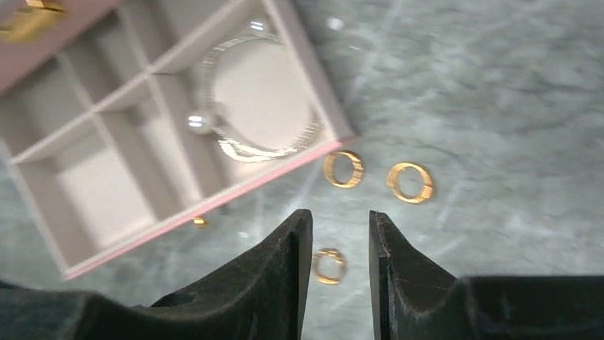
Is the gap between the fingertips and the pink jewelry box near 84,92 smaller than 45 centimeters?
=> Yes
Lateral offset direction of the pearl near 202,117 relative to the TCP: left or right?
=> It's left for the pearl near 202,117.
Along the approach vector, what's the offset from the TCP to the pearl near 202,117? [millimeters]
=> About 102 millimeters, forward only.
